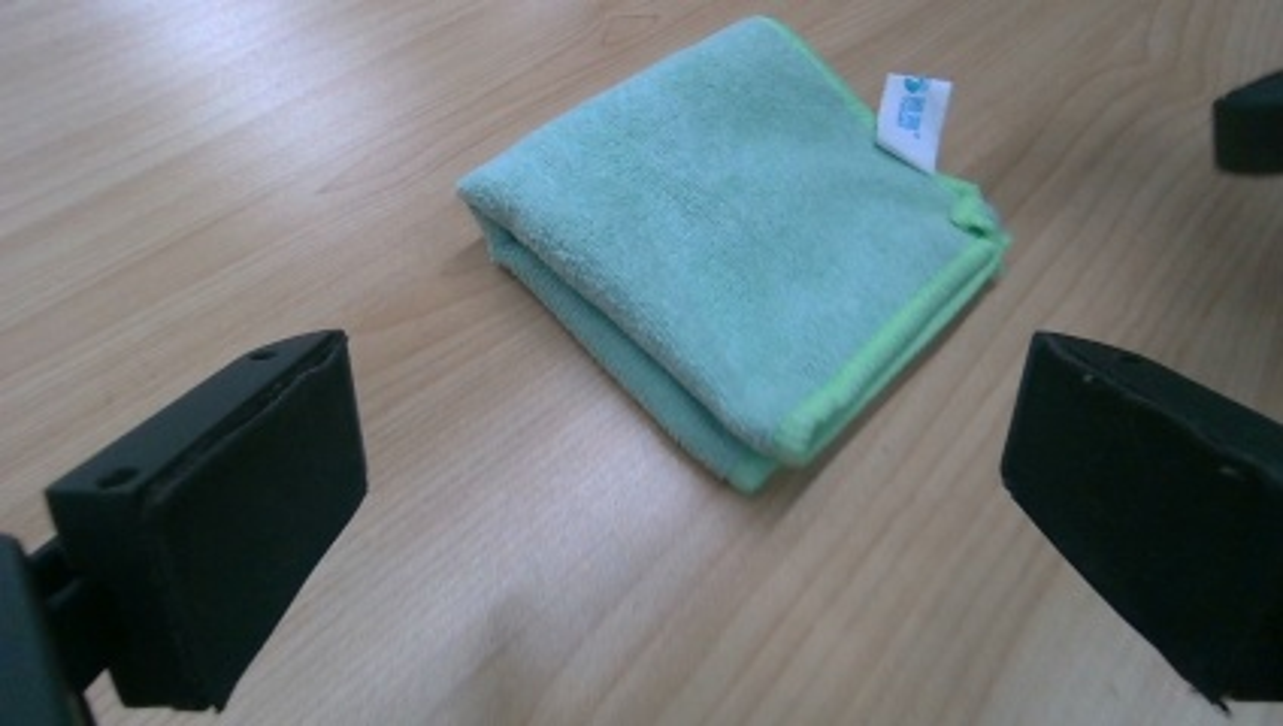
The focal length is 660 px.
Quick check: width of the label at pixel (912, 125)? Tell me briefly. -> Edge to edge, the label at pixel (912, 125) spans 0.8 inches.
Before I do anything, I need to know how wide the cloth at pixel (742, 228) is. Tell me briefly. -> The real-world width of the cloth at pixel (742, 228) is close to 4.6 inches.
